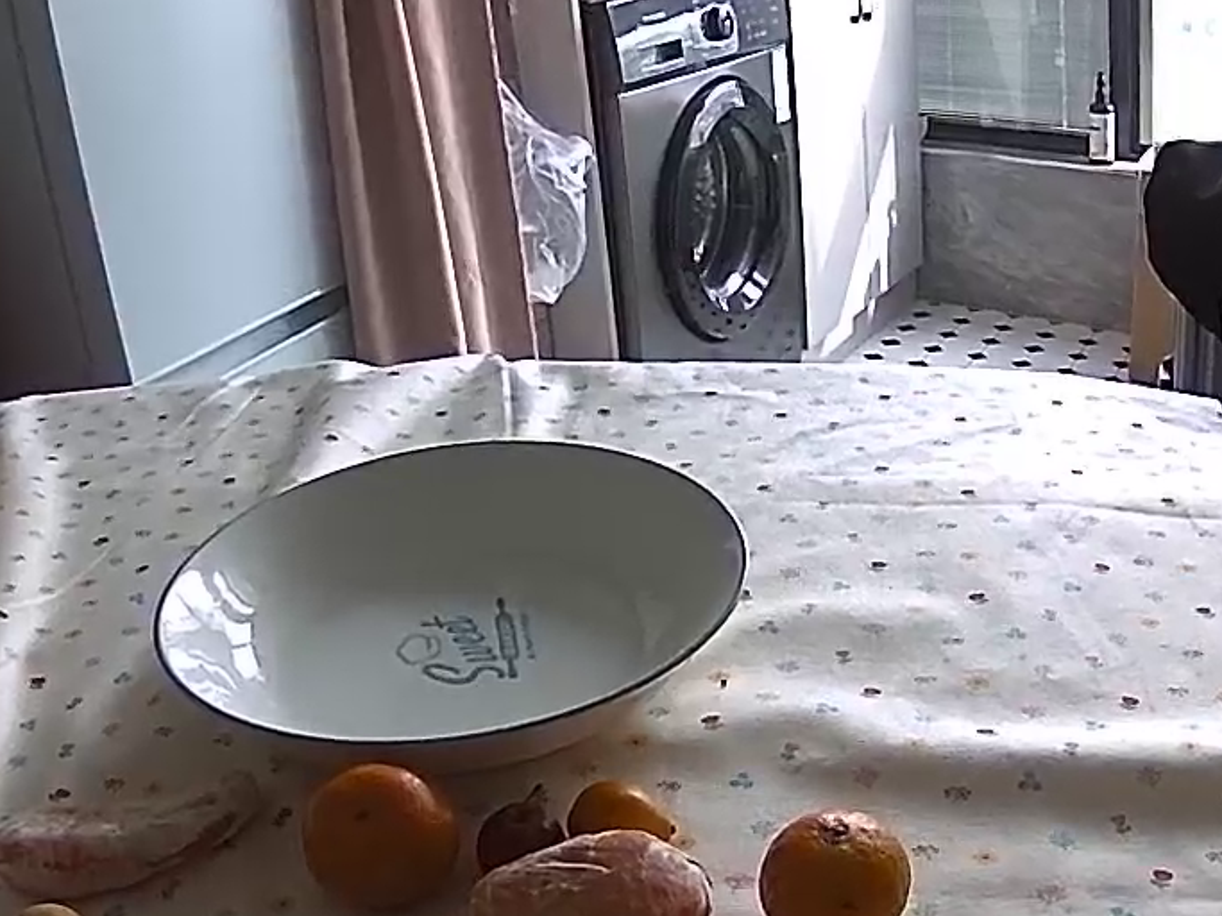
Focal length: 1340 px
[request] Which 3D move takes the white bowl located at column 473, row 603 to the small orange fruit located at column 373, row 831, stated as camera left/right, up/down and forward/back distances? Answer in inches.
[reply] left 0.9; down 2.6; back 5.6
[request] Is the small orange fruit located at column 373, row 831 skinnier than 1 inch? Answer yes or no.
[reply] No.
